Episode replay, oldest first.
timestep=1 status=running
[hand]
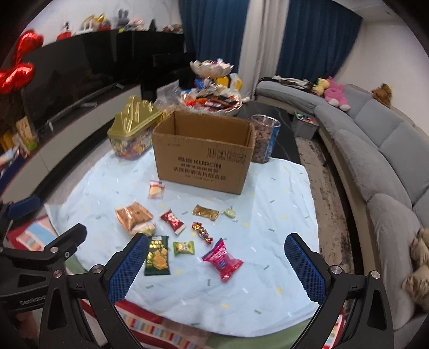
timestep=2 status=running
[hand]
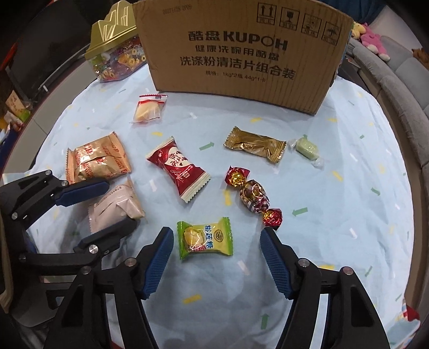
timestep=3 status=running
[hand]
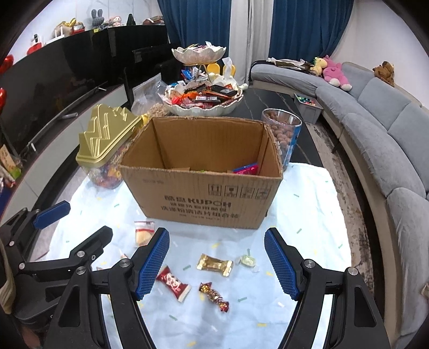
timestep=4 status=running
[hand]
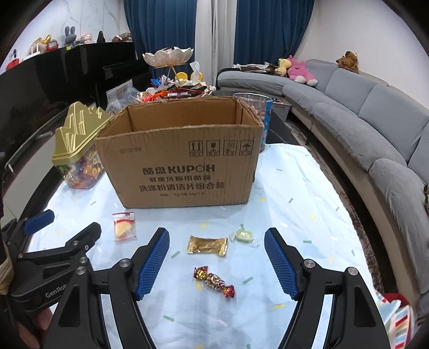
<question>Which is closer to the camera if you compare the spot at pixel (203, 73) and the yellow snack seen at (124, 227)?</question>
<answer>The yellow snack seen at (124, 227)</answer>
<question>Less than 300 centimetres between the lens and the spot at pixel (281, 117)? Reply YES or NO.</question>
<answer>YES</answer>
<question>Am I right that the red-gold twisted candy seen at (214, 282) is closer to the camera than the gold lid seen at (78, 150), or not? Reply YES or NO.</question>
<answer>YES</answer>
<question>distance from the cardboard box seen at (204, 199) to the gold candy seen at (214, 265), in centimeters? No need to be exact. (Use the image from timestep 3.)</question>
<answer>Roughly 12 centimetres</answer>
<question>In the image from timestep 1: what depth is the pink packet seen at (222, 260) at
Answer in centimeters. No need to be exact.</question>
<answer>Roughly 28 centimetres</answer>
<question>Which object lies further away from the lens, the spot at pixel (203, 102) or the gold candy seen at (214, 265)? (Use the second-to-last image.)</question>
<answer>The spot at pixel (203, 102)</answer>
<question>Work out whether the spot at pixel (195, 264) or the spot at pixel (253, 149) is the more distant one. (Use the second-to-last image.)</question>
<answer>The spot at pixel (253, 149)</answer>
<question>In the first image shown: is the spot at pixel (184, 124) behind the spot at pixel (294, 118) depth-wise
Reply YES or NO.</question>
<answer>NO</answer>
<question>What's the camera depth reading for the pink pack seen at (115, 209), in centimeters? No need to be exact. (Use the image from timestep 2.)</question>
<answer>Roughly 11 centimetres</answer>
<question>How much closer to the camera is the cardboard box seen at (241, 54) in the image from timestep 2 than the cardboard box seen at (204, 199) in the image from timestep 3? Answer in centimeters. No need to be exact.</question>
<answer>11 centimetres</answer>
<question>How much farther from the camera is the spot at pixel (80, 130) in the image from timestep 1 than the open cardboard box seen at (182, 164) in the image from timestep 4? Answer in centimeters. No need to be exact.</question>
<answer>73 centimetres</answer>
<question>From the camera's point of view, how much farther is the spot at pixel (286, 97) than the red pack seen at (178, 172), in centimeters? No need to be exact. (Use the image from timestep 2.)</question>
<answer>Roughly 4 centimetres</answer>
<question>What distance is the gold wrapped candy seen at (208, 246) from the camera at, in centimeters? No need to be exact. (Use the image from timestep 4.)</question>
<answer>Roughly 23 centimetres</answer>
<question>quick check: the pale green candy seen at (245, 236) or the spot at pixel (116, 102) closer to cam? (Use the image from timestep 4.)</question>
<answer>The pale green candy seen at (245, 236)</answer>
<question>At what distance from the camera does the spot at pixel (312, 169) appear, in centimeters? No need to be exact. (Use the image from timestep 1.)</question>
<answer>Roughly 124 centimetres</answer>
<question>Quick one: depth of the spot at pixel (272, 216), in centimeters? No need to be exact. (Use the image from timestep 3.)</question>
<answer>Roughly 33 centimetres</answer>
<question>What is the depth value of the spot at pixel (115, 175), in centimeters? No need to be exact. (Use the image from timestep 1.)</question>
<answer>Roughly 45 centimetres</answer>
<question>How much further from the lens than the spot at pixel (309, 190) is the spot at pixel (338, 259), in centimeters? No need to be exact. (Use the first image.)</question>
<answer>Roughly 21 centimetres</answer>
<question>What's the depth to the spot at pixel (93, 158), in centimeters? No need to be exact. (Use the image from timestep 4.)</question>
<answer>Roughly 31 centimetres</answer>
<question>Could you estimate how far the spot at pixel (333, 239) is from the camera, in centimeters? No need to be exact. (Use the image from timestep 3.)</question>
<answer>Roughly 28 centimetres</answer>
